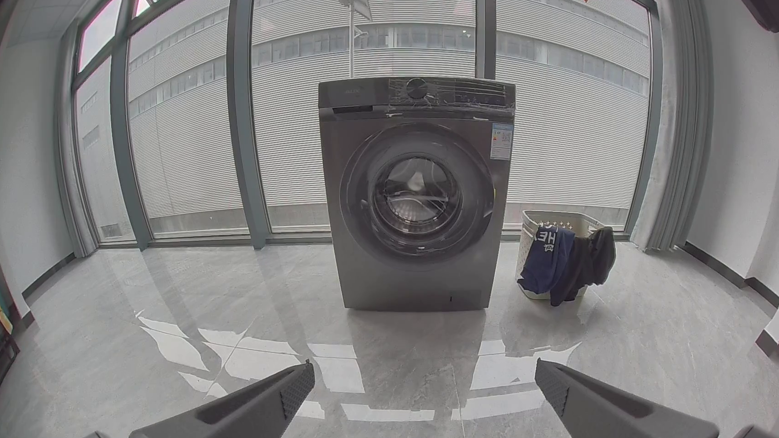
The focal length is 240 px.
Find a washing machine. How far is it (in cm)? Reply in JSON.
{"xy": [415, 152], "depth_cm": 68.8}
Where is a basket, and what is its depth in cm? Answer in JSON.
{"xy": [580, 223], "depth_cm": 108.8}
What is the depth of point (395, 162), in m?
0.70
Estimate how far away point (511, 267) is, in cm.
129.2
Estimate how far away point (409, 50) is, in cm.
113.3
